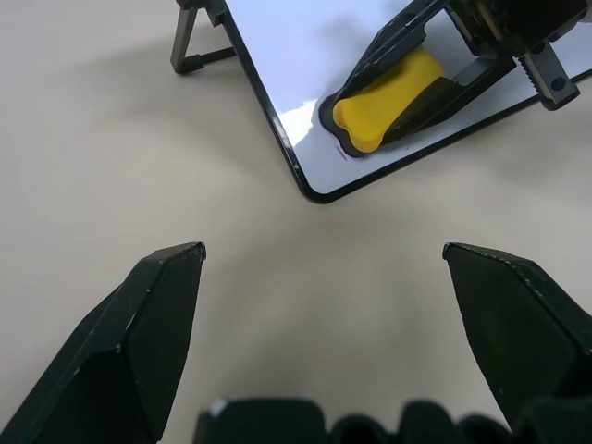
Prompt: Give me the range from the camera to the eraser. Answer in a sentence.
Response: Looking through the camera, the eraser is about 7.0 inches away.

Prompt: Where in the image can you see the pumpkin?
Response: I can't find the pumpkin in this picture.

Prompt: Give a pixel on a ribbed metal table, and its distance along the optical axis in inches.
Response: There isn't a ribbed metal table in this view.

